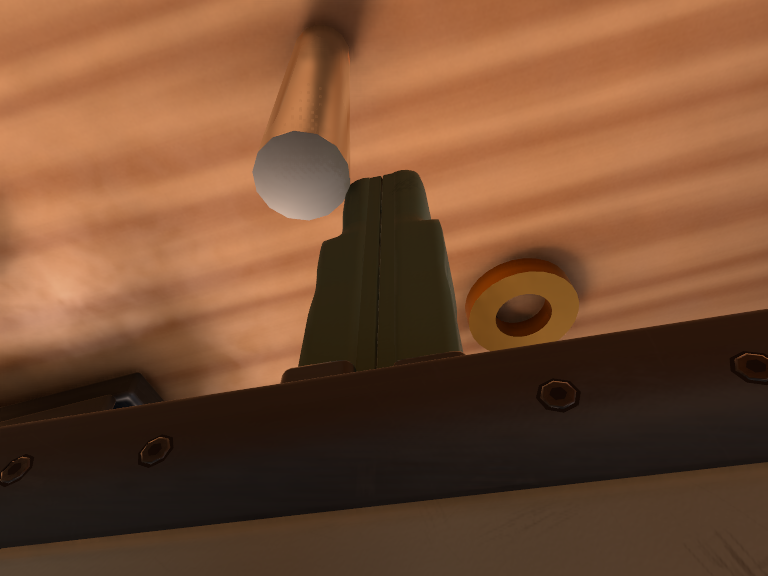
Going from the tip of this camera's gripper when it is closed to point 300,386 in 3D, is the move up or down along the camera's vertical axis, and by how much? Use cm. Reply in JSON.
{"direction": "down", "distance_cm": 3.7}

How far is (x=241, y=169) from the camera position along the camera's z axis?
27.4cm

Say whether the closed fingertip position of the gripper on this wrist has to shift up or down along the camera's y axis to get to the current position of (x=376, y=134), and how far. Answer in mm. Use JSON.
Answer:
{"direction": "up", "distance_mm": 55}

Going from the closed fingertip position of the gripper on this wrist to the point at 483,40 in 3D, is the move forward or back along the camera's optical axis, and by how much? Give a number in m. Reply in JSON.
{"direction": "forward", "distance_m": 0.091}

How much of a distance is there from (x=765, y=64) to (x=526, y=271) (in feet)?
0.503

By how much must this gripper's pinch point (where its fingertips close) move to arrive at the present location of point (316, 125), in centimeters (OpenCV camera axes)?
(-1.9, -1.8, -1.5)

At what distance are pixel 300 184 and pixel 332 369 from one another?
0.071 meters

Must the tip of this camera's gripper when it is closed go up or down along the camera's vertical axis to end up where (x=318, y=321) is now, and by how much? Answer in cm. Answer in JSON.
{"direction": "down", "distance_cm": 3.1}

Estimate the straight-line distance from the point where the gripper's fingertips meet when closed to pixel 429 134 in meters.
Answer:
0.131

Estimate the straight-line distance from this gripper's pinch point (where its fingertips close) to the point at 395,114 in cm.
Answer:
12.6

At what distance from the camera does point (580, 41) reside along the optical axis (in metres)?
0.244

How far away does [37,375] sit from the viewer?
1.172 feet

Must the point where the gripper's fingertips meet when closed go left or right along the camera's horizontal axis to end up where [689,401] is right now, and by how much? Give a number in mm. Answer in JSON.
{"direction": "right", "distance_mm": 30}

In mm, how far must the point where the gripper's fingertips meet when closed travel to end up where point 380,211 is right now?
22

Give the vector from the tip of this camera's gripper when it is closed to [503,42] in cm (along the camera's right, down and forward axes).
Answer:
(5.4, -9.1, 9.2)

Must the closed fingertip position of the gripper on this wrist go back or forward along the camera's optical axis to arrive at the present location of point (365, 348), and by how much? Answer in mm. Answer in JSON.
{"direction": "back", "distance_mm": 59}

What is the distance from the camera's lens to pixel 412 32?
238mm

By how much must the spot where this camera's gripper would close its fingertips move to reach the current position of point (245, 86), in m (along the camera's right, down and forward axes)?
(-0.068, -0.072, 0.098)

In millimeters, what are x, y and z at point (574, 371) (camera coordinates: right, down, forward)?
(22, 10, 61)

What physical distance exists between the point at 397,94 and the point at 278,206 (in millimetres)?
137
